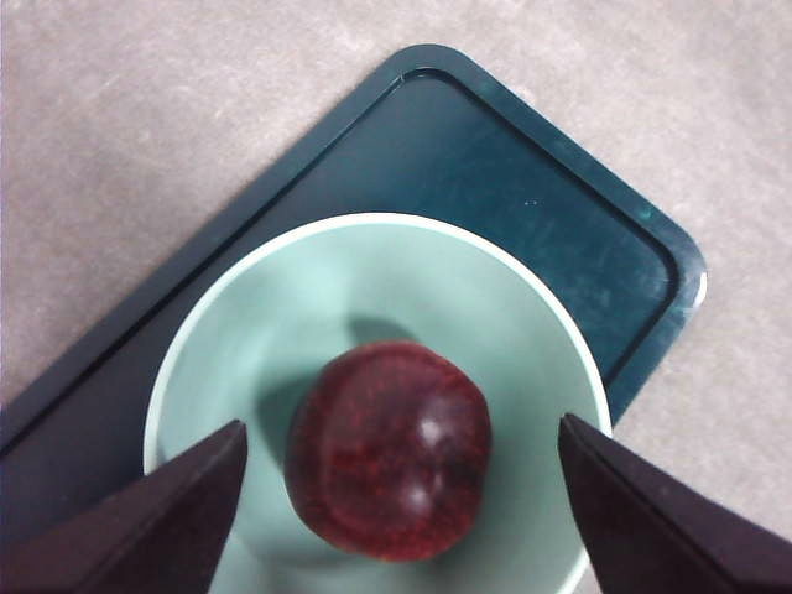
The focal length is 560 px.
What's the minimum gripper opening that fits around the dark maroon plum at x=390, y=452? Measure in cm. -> approx. 6.0 cm
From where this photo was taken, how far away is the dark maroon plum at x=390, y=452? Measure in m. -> approx. 0.151 m
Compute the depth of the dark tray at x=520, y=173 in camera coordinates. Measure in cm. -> approx. 24.2 cm
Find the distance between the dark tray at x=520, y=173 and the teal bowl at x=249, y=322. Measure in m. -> approx. 0.131 m
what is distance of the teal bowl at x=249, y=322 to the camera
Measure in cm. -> approx. 18.4 cm
